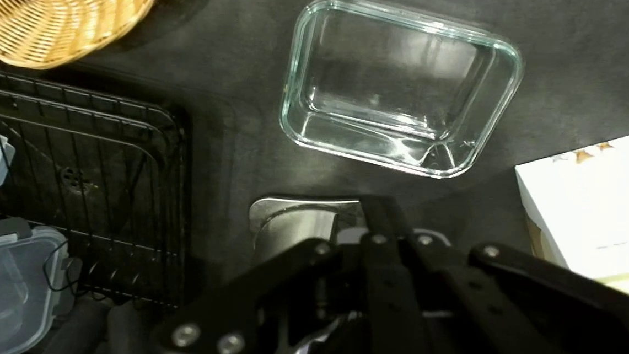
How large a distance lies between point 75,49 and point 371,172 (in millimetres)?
308

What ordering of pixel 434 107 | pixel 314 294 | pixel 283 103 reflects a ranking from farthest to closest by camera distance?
1. pixel 434 107
2. pixel 283 103
3. pixel 314 294

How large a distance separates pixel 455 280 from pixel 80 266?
55.3 cm

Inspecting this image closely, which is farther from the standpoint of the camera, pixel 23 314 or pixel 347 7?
pixel 23 314

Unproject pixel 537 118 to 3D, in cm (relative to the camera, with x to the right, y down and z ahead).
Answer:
(21.2, -5.5, 38.8)

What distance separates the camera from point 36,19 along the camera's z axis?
0.383 metres

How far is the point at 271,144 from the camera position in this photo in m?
0.443

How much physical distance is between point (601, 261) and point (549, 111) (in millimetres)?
150

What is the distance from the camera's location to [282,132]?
43.3 cm

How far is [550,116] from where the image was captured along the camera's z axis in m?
0.385

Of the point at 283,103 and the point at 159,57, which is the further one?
the point at 159,57

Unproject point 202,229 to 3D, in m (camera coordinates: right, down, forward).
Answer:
(-0.148, 0.069, 0.530)

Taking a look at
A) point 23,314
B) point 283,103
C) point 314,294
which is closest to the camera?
point 314,294

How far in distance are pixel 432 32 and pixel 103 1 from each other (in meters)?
0.297

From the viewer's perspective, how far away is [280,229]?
456 millimetres

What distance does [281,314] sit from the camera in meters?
0.103

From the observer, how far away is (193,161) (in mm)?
469

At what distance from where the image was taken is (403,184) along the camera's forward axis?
0.451 metres

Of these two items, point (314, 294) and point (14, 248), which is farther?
point (14, 248)

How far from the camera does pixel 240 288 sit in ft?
0.329

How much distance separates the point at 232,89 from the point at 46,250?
30.7 cm

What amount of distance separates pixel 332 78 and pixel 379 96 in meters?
0.049

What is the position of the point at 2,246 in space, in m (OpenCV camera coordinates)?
(-0.343, 0.077, 0.440)
